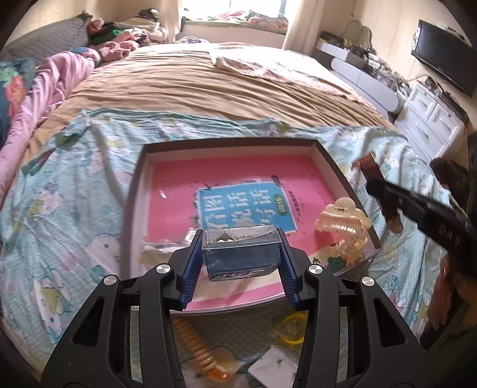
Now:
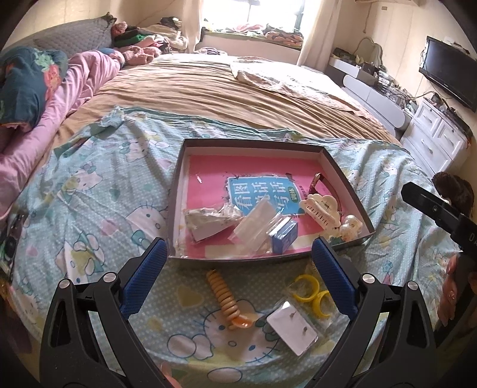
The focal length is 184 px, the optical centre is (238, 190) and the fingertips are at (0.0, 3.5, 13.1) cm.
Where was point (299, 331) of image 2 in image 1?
[288, 376]
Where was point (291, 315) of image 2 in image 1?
[279, 361]
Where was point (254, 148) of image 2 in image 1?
[232, 147]
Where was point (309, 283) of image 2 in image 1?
[300, 322]
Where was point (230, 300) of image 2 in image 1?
[204, 351]
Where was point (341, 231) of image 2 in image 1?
[341, 249]
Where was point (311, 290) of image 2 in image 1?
[302, 329]
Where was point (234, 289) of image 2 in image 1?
[208, 335]
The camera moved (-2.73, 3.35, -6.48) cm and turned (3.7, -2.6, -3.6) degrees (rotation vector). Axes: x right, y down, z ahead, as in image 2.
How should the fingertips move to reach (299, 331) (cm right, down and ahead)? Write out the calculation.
Same point in image 1: (288, 376)
Lens distortion: too large to triangulate
Depth by eye ≈ 15.4 cm
Right of the camera ≈ 6.9 cm
Down from the camera ≈ 15.9 cm
From the fingertips = (right, down, depth) - fingertips = (6.9, 15.9, 15.4) - (0.0, 3.5, 13.1) = (6.9, 12.4, 2.3) cm
Would the fingertips close on that exact spot? no
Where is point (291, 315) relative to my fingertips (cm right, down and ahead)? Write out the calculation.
Same point in image 1: (279, 361)
Lens distortion: too large to triangulate
Depth by eye ≈ 16.8 cm
Right of the camera ≈ 6.1 cm
Down from the camera ≈ 14.2 cm
From the fingertips = (right, down, depth) - fingertips = (6.1, 14.2, 16.8) - (0.0, 3.5, 13.1) = (6.1, 10.7, 3.7) cm
Would the fingertips close on that exact spot? no
